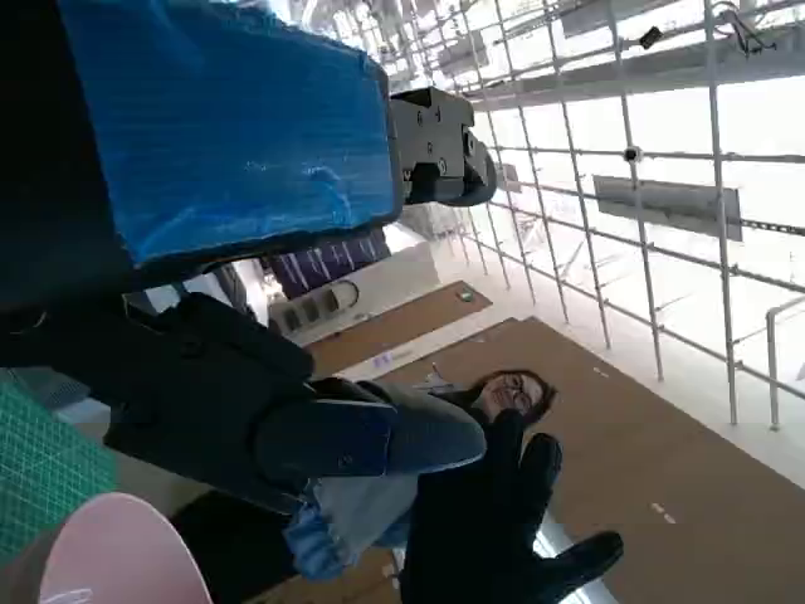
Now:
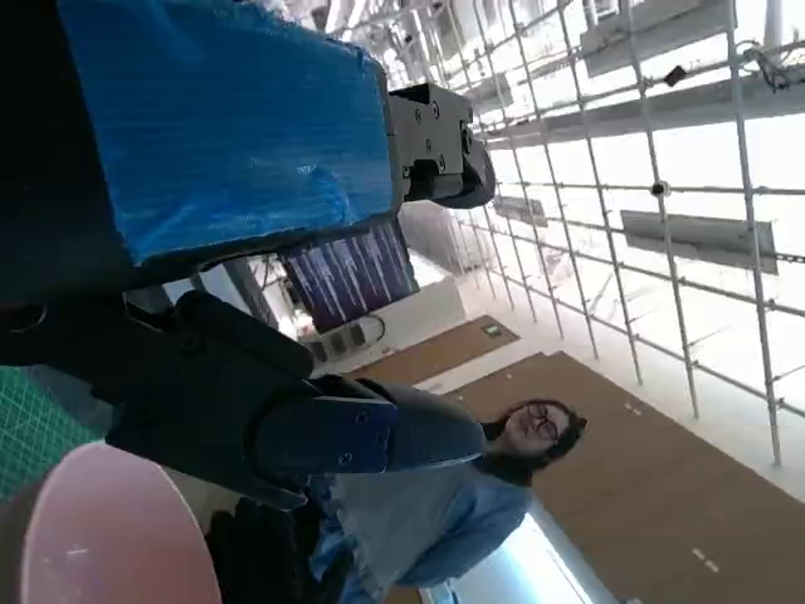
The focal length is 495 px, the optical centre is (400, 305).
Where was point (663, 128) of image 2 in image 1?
[638, 92]
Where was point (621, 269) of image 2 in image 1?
[593, 235]
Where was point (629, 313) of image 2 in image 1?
[599, 279]
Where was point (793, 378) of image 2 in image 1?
[752, 341]
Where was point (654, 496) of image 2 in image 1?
[618, 455]
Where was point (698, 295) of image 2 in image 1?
[666, 260]
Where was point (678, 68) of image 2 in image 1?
[654, 29]
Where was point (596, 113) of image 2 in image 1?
[572, 76]
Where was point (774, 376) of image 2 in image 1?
[734, 340]
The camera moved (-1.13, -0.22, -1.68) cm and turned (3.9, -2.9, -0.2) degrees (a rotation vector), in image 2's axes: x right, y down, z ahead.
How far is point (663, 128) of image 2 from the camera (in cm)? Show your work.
In image 1: (638, 92)
Lens distortion: small
With the camera's turn undone = (638, 92) rotated by (-3.9, 2.9, 0.2) degrees = (663, 127)
Disparity in y = 127 − 128 = -1 px, too small to triangulate
Depth ≈ 278.2 cm
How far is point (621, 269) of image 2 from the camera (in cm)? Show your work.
In image 1: (593, 235)
Lens distortion: small
With the camera's turn undone = (593, 235) rotated by (-3.9, 2.9, 0.2) degrees = (621, 269)
Disparity in x = 621 − 621 = 0 px, too small to triangulate
Depth ≈ 357.2 cm
